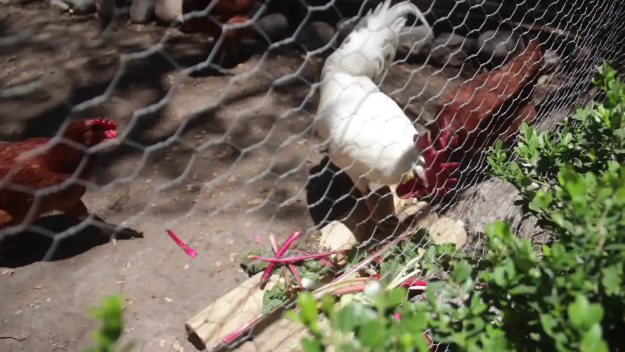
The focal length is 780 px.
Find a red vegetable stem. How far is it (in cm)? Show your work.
Location: (295, 258)
Endpoints: (249, 258), (343, 252)
Span in the image = sqrt((343 - 249)**2 + (258 - 252)**2) = 94 px
True span ~ 17.9 cm
Distance from the camera = focal length * true span / span in the image = 780 * 17.9 / 94 = 148.5 cm
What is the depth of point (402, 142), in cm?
146.7
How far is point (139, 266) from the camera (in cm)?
159.9
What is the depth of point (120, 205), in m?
1.750
